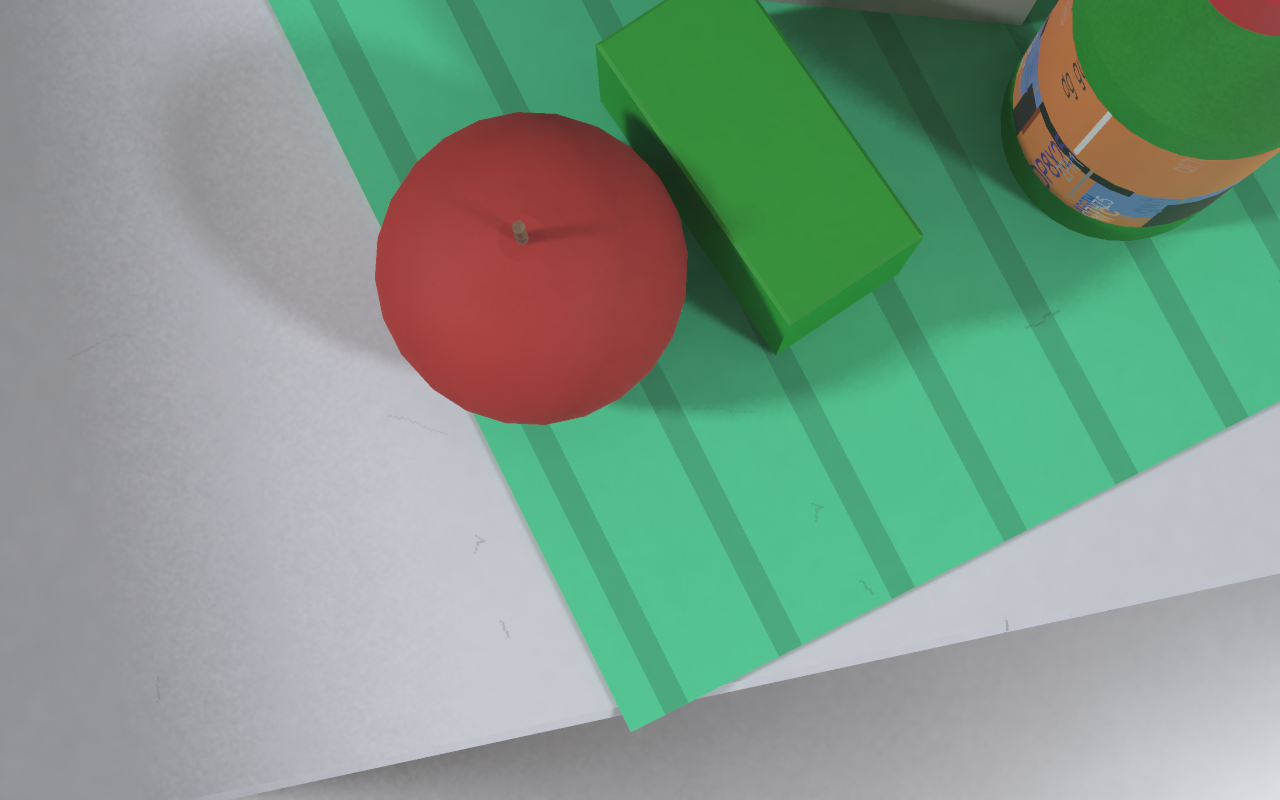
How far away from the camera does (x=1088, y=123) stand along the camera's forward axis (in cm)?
36.0

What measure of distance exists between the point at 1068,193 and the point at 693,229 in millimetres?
83

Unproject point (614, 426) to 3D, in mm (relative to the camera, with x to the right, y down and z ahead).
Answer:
(-6, 6, 414)

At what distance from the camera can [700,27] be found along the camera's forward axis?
38.1 centimetres

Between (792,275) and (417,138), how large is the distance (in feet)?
0.336

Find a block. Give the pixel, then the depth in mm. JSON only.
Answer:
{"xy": [755, 162], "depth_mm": 378}

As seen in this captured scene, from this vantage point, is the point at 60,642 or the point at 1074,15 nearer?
the point at 1074,15

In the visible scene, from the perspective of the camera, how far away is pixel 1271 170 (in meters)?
0.420

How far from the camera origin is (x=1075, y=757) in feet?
3.482

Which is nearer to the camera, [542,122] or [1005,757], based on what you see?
[542,122]

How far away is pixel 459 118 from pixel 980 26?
12.4cm

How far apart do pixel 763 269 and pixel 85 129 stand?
167 mm

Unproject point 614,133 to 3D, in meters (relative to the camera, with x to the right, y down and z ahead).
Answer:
(-0.006, -0.062, 0.422)

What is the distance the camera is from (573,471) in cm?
41.2

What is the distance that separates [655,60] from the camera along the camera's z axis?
1.249 ft

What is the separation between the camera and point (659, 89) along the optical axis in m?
0.380

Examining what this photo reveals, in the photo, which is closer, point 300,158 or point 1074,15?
point 1074,15

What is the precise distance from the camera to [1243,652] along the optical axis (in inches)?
42.07
